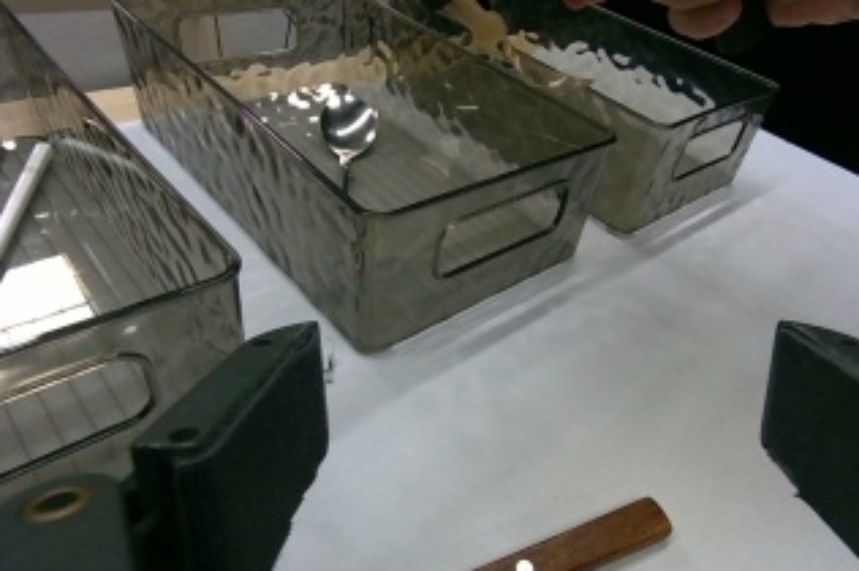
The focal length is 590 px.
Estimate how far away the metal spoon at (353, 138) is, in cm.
37.3
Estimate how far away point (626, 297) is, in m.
0.328
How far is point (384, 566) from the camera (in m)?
0.197
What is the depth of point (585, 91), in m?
0.347
